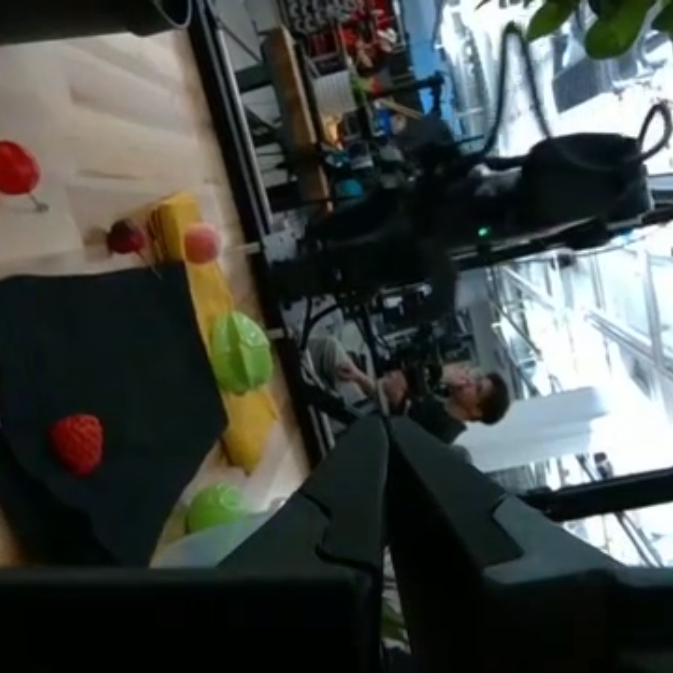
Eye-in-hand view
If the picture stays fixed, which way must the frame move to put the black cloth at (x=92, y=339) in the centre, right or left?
Left
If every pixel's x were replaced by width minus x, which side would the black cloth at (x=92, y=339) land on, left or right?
Right
